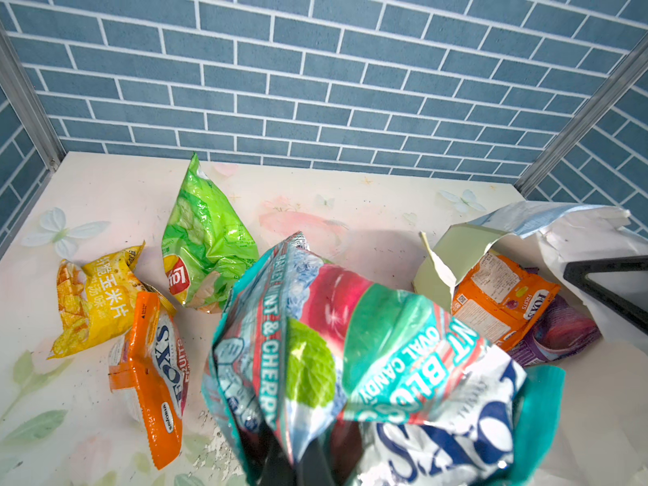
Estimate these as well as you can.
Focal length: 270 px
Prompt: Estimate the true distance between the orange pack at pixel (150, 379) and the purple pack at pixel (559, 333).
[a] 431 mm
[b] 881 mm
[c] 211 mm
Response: [a] 431 mm

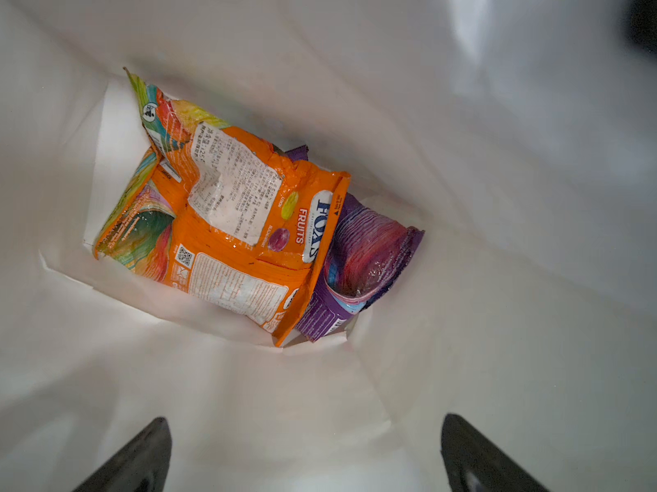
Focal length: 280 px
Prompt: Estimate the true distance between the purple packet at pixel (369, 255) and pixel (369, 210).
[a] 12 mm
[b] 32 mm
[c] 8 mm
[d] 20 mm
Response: [b] 32 mm

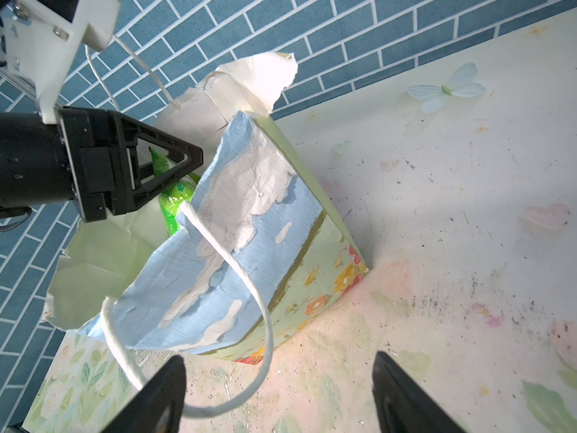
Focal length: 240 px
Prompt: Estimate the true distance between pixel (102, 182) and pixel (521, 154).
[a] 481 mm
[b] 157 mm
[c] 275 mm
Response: [a] 481 mm

